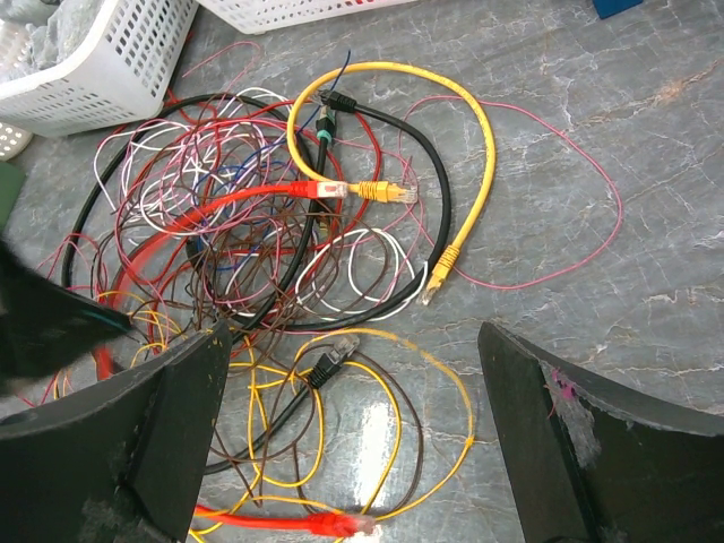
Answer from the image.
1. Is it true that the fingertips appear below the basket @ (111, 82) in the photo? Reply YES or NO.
YES
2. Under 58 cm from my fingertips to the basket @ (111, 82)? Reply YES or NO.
YES
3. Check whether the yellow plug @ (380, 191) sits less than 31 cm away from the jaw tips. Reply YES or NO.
YES
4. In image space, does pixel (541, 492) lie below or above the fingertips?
below
